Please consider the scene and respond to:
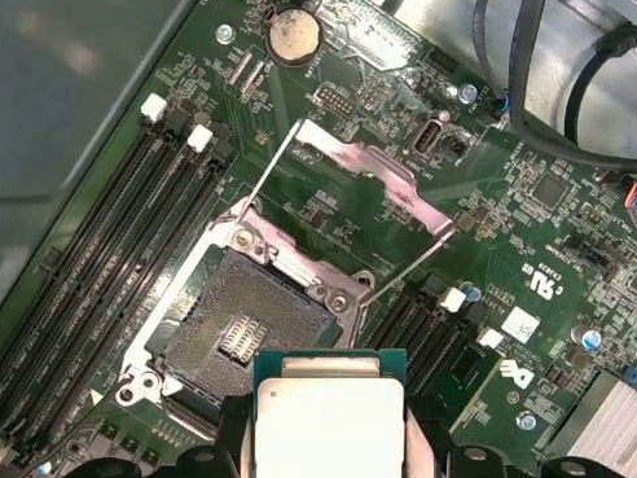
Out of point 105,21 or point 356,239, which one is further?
point 356,239

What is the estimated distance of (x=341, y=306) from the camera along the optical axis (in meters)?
0.21

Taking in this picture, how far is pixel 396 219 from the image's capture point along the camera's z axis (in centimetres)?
21.5

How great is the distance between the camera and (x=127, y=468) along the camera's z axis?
101 millimetres

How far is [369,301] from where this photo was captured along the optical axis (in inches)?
8.28

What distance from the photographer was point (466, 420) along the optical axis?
226mm

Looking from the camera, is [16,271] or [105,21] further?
[16,271]

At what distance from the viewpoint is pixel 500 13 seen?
22.2cm

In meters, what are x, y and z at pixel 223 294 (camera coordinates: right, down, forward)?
(-0.039, 0.023, 0.210)

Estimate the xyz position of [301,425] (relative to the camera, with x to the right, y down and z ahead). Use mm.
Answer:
(-5, 51, 143)

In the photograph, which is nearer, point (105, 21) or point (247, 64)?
point (105, 21)

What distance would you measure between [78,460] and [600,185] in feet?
0.82

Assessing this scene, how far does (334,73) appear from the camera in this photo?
207 millimetres

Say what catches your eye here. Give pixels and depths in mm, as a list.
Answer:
- motherboard (561, 227): 220 mm
- cpu (328, 447): 145 mm
- empty socket (231, 336): 214 mm
- round coin battery (291, 35): 199 mm

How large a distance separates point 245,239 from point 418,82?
96mm

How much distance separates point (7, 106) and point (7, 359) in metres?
0.12

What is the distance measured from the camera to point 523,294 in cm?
22.2

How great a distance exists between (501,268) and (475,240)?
0.66 inches
